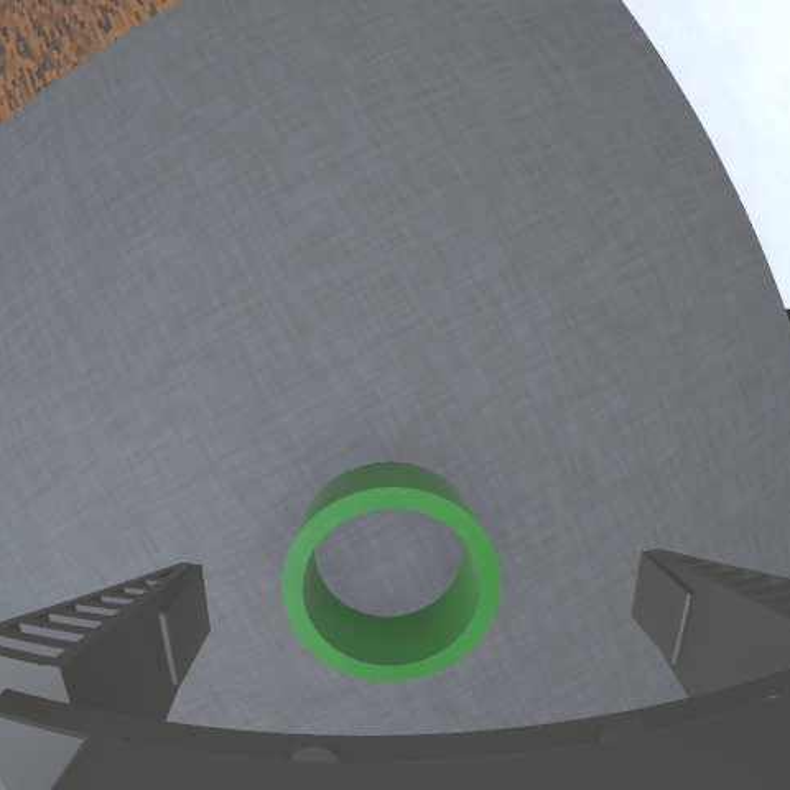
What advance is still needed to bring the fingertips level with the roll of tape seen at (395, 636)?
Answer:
Projected onto the approach axis, the distance from the fingertips to the roll of tape comes to 5.2 inches.
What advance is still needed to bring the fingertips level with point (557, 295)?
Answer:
Projected onto the approach axis, the distance from the fingertips to point (557, 295) comes to 6.2 inches.
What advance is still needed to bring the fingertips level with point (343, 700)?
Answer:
Projected onto the approach axis, the distance from the fingertips to point (343, 700) comes to 6.0 inches.
